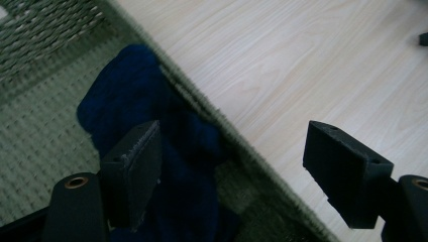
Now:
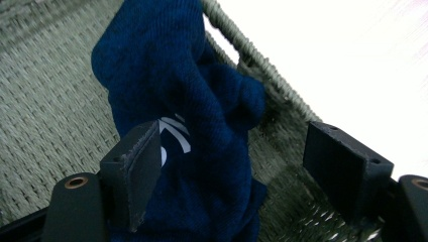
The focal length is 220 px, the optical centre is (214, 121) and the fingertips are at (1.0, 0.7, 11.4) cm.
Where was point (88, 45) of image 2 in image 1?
[79, 94]
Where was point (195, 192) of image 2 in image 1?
[168, 225]
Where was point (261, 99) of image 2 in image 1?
[218, 142]
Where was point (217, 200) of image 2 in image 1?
[188, 231]
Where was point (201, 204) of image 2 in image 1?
[173, 236]
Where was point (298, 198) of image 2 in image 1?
[272, 224]
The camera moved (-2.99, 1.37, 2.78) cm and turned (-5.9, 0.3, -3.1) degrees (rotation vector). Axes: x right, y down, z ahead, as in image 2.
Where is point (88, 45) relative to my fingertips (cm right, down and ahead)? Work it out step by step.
In image 1: (79, 94)
Lens distortion: small
Corrected for the turn = (79, 94) rotated by (5.9, -0.3, 3.1) degrees = (77, 63)
Disparity in y = 63 - 45 = 18 px
Pixels from centre = 63 - 121 = -58 px
Depth = (focal length * move down - pixels from centre * move ahead) / disparity = (220 * 1.37 - (-58) * 2.78) / 18 = (301.4 - (-161.24)) / 18 = 462.64 / 18 = 25.7 cm
Right of the camera: about -14.9 cm
Down from the camera: about -8.9 cm
From the fingertips = (right, down, depth) - fingertips = (-14.9, -8.9, 25.7) - (1.0, 0.7, 11.4) = (-15.9, -9.6, 14.3) cm
Would the fingertips close on that exact spot? no
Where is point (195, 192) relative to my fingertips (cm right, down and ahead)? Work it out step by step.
In image 1: (168, 225)
Lens distortion: small
Corrected for the turn = (168, 225) rotated by (5.9, -0.3, 3.1) degrees = (164, 196)
Disparity in x = 164 - 195 = -31 px
Pixels from centre = 164 - 214 = -50 px
Depth = (focal length * move right - pixels from centre * move ahead) / disparity = (220 * (-2.99) - (-50) * 2.78) / (-31) = (-657.8 - (-139)) / (-31) = -518.8 / (-31) = 16.7 cm
Right of the camera = (x - centre x) * depth / focal length = (195 - 214) * 16.7 / 220 = -1.4 cm
Down from the camera = (y - centre y) * depth / focal length = (192 - 121) * 16.7 / 220 = 5.4 cm
From the fingertips = (right, down, depth) - fingertips = (-1.4, 5.4, 16.7) - (1.0, 0.7, 11.4) = (-2.4, 4.7, 5.3) cm
Would the fingertips close on that exact spot? no
